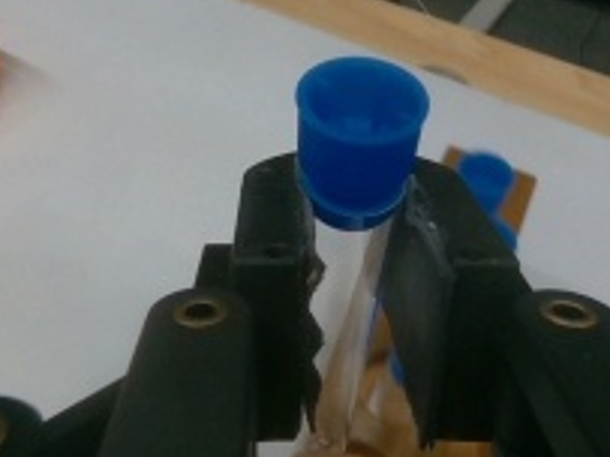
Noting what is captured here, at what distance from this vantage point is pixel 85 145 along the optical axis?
1.171 feet

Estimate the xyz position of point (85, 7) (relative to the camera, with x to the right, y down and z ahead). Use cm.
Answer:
(-15.5, -15.6, 44.5)

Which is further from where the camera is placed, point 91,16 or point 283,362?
point 91,16

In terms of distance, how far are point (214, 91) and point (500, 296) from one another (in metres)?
0.340

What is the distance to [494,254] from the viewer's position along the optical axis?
0.256 ft

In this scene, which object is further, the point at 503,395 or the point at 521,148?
the point at 521,148

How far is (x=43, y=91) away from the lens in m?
0.384

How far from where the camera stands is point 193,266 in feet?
1.019

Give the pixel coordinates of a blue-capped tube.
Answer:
[359,190]

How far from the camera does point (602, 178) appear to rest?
1.209 ft

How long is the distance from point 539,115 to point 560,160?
0.040 m

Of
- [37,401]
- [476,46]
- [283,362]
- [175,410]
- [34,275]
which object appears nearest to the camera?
[175,410]

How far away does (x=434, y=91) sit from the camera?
0.408 meters

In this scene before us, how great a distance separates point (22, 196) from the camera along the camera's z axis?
1.083 feet

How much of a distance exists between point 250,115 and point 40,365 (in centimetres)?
18.4

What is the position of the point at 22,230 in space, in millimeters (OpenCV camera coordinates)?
(-139, 1, 316)

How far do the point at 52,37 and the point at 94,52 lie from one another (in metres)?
0.034

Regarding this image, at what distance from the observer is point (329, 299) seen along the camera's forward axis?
9.4cm
